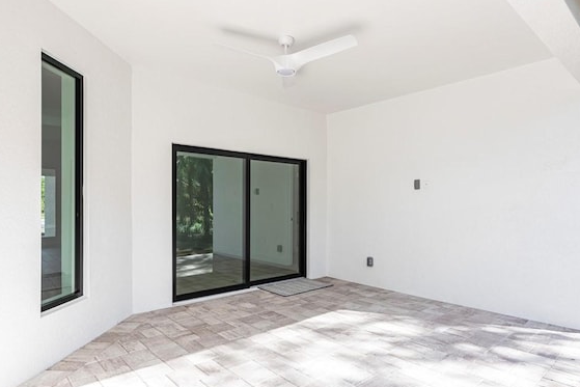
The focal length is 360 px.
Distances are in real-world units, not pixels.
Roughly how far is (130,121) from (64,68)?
925 mm

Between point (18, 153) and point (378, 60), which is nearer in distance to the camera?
point (18, 153)

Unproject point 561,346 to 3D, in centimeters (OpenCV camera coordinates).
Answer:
(227, 127, 298)

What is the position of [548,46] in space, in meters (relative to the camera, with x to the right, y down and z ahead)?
(1.80, -1.03, 2.54)

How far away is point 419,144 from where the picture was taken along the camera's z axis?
4.60 metres

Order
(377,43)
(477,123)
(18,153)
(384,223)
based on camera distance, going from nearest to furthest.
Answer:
(18,153), (377,43), (477,123), (384,223)

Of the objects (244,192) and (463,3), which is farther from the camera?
(244,192)

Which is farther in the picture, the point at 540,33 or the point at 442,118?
the point at 442,118

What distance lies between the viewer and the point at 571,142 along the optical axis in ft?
11.4

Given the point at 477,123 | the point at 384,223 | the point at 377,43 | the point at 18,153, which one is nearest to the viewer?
the point at 18,153

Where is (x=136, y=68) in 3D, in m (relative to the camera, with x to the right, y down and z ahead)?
(-1.63, -1.32, 3.77)

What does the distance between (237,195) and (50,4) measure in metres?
2.76

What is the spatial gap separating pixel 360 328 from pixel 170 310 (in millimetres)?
2031

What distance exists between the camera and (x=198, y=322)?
11.5 ft

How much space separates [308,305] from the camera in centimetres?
412

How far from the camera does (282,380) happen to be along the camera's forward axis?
237 cm

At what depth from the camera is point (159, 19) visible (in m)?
2.79

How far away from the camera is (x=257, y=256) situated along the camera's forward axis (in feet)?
16.4

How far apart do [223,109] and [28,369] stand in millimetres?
3230

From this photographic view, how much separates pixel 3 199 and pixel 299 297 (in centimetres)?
324

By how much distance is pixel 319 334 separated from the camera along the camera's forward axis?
320cm

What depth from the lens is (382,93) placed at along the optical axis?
15.4ft

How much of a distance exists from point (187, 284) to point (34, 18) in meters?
3.01
